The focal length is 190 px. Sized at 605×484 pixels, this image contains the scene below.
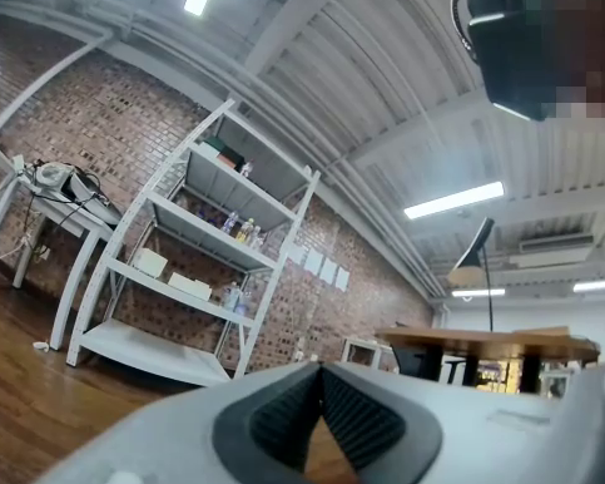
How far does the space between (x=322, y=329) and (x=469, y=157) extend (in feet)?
9.050

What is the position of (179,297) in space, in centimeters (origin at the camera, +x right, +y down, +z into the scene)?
(-64.4, 27.3, 86.1)

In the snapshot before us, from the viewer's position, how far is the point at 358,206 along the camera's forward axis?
2565mm

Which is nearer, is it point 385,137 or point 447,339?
point 447,339

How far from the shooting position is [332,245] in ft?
8.053

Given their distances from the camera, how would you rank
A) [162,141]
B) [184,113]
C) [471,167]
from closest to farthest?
[162,141] → [184,113] → [471,167]

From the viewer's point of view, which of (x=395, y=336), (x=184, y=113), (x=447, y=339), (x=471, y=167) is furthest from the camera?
(x=471, y=167)

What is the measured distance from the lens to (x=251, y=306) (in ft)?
5.492

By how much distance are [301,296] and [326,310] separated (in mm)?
421

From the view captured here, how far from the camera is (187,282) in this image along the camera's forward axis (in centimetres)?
99.6

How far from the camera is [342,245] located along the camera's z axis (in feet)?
8.413

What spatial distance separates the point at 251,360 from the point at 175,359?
0.807m

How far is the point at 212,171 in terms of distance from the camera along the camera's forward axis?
4.142 feet

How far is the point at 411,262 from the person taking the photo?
324.7 centimetres

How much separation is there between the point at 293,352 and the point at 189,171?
1.967 m

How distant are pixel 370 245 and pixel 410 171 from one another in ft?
4.148

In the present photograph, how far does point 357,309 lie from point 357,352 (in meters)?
0.638

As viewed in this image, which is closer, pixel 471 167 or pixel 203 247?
pixel 203 247

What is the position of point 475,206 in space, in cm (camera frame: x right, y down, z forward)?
(248.0, -60.5, 216.5)

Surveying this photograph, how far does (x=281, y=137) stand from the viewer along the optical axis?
234.7cm

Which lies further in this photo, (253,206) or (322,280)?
(322,280)

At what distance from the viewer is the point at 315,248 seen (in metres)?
2.258

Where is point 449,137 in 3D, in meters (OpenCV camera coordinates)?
(1.622, -1.245, 1.712)
